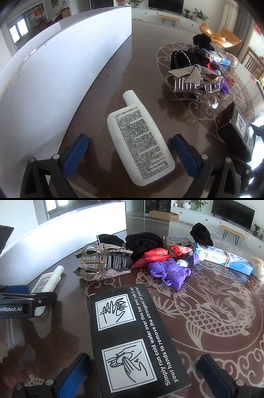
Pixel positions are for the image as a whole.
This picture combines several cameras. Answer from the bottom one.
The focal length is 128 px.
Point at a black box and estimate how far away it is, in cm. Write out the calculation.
Pixel: (135, 343)
Edges: (94, 355), (168, 333)
Apparent size = √((168 − 94)² + (355 − 333)²) = 77 px
Actual size ≈ 5.4 cm
Distance from the camera = focal length × actual size / apparent size = 128 × 5.4 / 77 = 9.0 cm
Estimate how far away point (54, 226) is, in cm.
16.4
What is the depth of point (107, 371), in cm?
7.5
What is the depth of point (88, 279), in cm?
14.6
